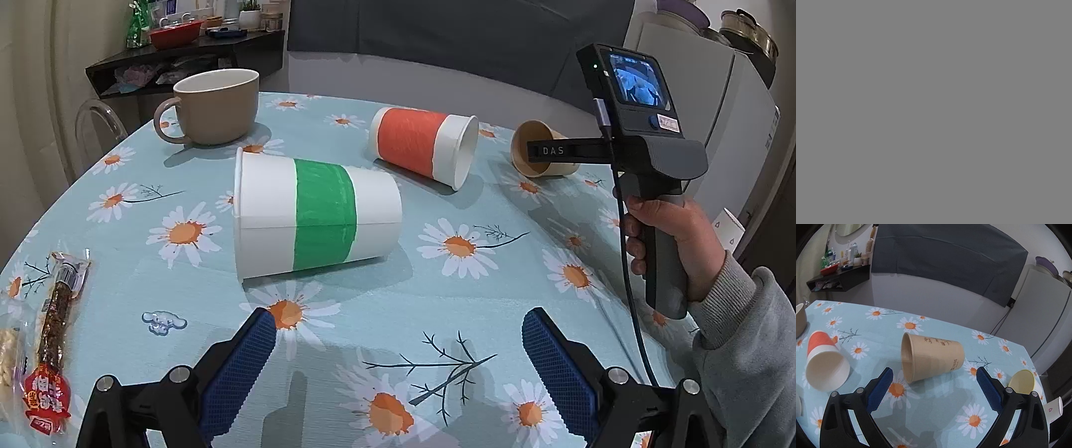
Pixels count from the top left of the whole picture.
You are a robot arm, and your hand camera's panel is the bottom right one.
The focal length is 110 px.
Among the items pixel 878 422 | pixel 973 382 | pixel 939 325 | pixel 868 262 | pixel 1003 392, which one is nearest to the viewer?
pixel 1003 392

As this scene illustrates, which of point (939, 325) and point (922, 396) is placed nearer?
point (922, 396)

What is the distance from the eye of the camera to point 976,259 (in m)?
0.533

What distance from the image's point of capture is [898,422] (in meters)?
0.102

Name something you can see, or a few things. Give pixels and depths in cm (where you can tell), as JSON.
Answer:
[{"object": "yellow-rimmed cup", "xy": [1024, 383]}, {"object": "fridge", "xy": [1046, 320]}, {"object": "brown paper cup", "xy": [932, 357], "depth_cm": 12.9}]

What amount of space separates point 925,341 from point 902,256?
747 mm

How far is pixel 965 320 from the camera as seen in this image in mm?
877

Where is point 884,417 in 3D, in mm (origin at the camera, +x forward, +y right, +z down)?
(101, -66, 105)

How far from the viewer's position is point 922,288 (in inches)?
28.45

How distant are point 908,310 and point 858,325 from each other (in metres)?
0.677

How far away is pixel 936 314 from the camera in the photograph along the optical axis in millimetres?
853

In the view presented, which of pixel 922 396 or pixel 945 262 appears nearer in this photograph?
pixel 922 396

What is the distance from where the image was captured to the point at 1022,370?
0.533 feet

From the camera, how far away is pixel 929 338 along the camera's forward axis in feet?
0.482

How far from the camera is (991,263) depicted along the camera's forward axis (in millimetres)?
529

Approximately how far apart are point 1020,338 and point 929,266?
84.1 cm

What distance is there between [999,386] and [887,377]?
106mm

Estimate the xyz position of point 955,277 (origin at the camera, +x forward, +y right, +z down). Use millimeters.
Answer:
(644, 151, -431)
